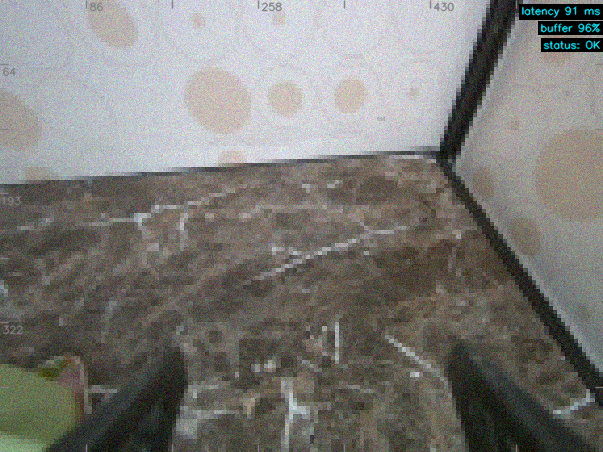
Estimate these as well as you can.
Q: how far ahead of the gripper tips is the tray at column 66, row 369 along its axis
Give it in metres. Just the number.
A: 0.110
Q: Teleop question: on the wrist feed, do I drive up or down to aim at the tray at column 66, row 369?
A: down
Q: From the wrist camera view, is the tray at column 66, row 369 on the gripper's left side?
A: Yes
